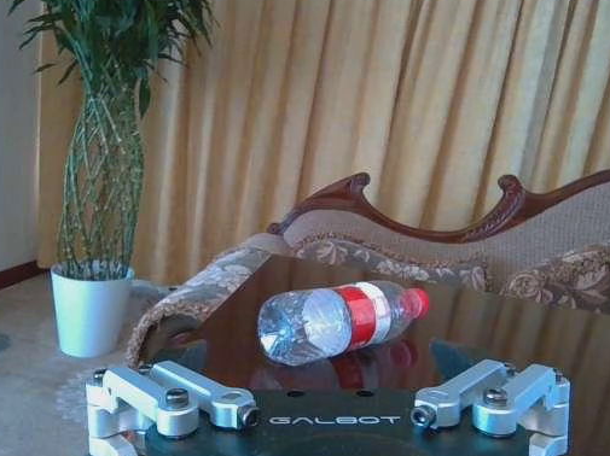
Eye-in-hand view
Quick sanity check: the point at (185, 198) more than 1 meter out from the camera? Yes or no?
Answer: yes
Camera distance of the bottle seen at (336, 319)?
Answer: approximately 0.42 meters
Figure out whether the point at (231, 215) or the point at (52, 344) is nearer the camera.
Answer: the point at (52, 344)
Find the depth of the point at (67, 144).
Answer: approximately 2.58 meters
